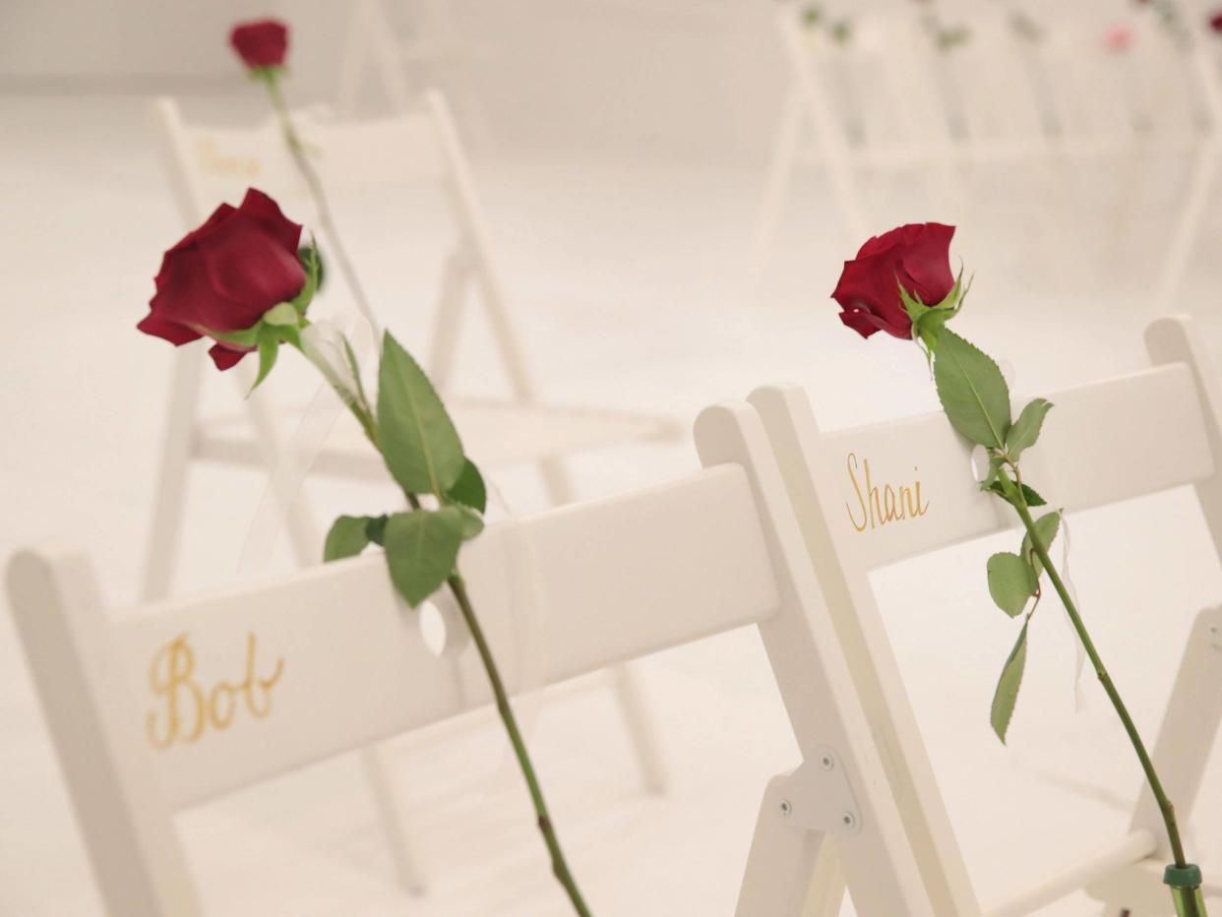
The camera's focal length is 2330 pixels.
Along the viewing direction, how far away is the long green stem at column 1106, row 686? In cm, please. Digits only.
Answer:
140
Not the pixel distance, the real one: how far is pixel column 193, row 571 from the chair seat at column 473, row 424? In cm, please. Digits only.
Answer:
75
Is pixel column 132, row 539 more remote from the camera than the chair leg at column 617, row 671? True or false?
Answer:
True.
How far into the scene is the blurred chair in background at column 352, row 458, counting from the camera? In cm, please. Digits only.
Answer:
212
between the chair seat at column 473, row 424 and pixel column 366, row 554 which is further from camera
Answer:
chair seat at column 473, row 424
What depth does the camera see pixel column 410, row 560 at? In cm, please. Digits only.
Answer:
129
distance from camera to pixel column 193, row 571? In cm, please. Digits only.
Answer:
292
